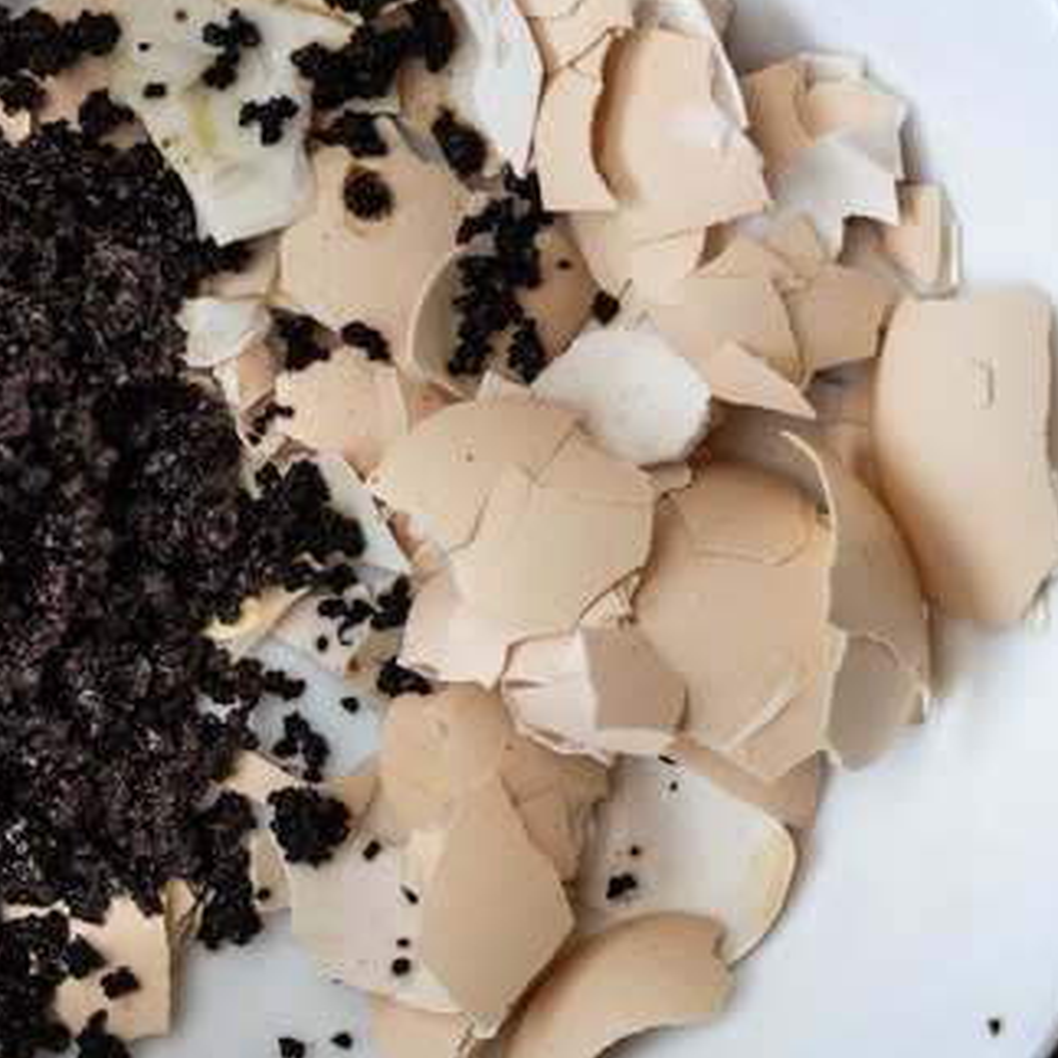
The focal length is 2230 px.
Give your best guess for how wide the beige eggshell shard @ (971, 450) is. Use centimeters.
1.6 cm
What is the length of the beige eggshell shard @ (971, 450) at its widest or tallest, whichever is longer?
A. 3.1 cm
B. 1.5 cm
A. 3.1 cm
